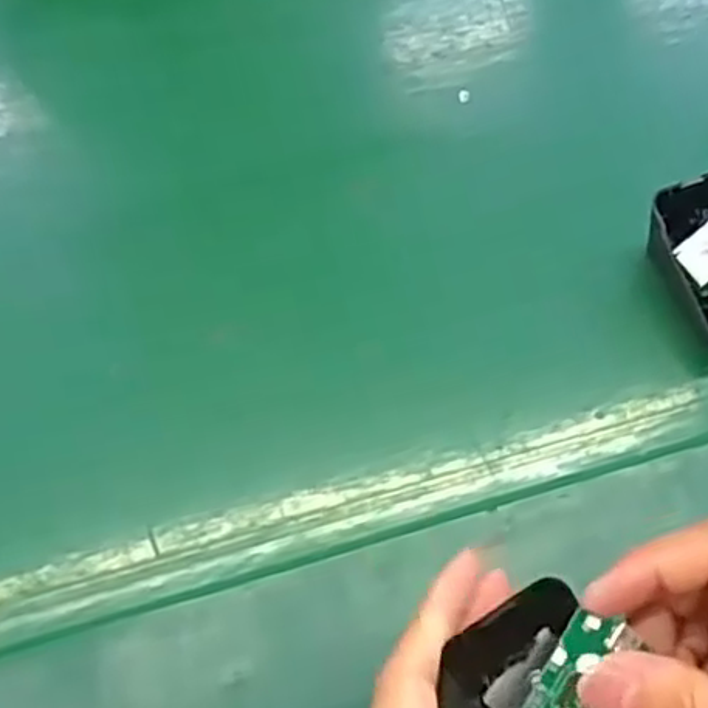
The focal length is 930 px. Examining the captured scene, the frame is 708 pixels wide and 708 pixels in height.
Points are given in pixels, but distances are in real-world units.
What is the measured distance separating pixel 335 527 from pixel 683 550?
149 mm

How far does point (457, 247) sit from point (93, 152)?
206 mm

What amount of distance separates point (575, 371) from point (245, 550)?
10.29 inches

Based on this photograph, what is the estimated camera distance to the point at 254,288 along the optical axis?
55.6cm

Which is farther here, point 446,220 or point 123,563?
point 446,220

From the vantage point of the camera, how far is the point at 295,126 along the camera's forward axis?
0.558 metres

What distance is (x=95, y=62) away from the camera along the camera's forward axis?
0.541 metres

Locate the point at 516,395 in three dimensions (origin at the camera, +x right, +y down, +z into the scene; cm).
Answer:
(10.0, 2.5, 55.4)

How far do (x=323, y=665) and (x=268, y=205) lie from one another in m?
0.297

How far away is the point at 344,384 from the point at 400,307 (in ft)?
0.186

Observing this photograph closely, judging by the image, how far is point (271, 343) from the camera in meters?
0.555

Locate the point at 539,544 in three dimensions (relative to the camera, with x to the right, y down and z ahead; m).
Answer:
(0.067, 0.068, 0.329)

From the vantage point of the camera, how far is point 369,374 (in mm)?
563

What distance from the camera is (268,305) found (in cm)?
55.7

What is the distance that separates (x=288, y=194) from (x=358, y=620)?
0.959 ft

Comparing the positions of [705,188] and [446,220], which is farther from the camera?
[446,220]

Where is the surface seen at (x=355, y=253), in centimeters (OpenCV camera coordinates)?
(0.4, -6.1, 56.4)

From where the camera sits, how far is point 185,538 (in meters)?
0.362

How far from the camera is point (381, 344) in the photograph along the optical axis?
22.23 inches

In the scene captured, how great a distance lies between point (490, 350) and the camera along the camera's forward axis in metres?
0.558

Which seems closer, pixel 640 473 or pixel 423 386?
pixel 640 473
